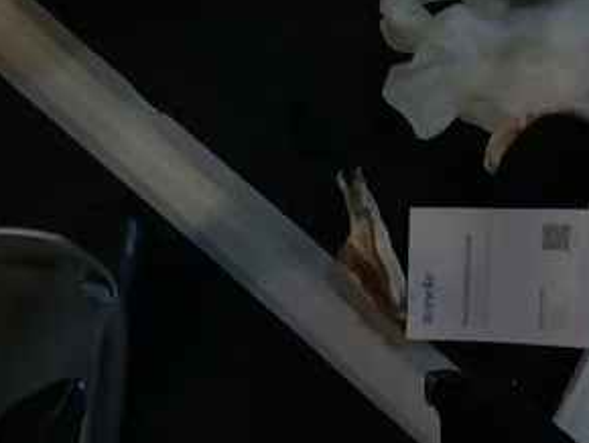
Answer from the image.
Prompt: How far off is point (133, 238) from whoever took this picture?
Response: 622 millimeters.

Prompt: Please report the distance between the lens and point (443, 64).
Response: 621 millimeters.

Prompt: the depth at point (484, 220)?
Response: 646 millimeters.

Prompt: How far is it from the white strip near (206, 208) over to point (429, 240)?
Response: 171 millimeters.

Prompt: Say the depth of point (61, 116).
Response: 628 millimeters.

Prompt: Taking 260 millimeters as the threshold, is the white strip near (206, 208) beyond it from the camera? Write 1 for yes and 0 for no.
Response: 1

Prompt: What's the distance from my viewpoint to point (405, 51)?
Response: 642 millimeters.

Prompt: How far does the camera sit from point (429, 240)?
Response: 651 millimeters.

